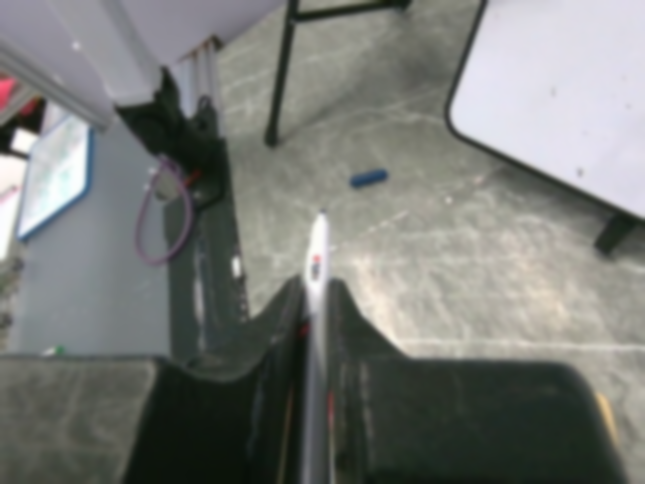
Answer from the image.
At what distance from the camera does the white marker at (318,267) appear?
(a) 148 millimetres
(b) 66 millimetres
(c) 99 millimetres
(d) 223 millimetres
a

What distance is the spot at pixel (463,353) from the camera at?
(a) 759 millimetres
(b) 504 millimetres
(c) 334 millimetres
c

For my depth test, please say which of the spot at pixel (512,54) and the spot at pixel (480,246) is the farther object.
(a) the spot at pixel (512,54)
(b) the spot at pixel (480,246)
b

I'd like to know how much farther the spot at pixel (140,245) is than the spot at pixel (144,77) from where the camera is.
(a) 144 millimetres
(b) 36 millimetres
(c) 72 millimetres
a

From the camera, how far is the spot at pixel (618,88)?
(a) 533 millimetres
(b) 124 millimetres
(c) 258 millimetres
c

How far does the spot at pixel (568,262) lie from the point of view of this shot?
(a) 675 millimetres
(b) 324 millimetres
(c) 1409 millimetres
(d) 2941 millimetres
b

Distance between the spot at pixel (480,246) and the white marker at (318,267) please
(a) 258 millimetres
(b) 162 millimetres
a

